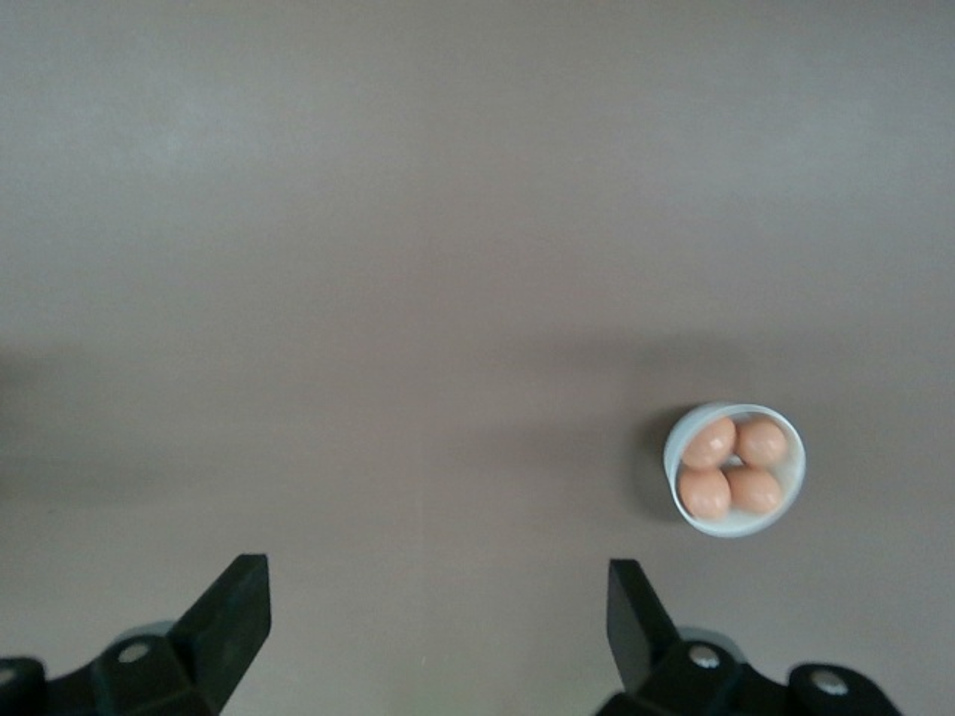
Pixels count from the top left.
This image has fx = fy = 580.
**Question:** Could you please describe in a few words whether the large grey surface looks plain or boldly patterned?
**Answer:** Mostly plain, with soft shadows

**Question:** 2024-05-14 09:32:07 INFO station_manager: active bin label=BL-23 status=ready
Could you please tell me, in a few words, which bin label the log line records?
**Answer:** The label is BL-23

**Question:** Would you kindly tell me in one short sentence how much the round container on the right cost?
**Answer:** I'm sorry, but its price can't be told from the photo.

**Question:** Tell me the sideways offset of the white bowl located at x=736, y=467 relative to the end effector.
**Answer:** right by 242 millimetres

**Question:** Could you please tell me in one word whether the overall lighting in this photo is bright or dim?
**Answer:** Dim

